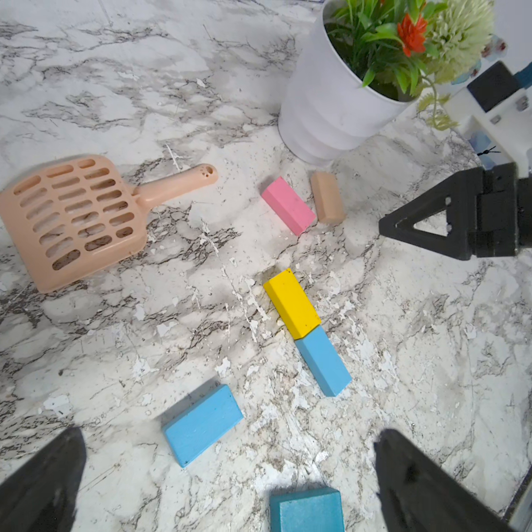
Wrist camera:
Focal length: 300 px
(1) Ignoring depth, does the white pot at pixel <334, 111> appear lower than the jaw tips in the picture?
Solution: No.
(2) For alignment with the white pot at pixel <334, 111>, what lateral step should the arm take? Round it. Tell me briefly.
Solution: Probably 0.11 metres right.
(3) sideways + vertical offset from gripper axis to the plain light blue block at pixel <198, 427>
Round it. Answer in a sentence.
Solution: You'd move 0.02 metres left and 0.11 metres down.
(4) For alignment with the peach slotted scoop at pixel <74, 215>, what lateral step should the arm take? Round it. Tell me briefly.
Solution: Probably 0.12 metres left.
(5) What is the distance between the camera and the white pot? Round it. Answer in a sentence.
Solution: I'd estimate 0.31 metres.
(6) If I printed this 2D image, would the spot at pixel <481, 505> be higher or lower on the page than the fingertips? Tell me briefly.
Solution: In the 2D image, the spot at pixel <481, 505> appears lower than the fingertips.
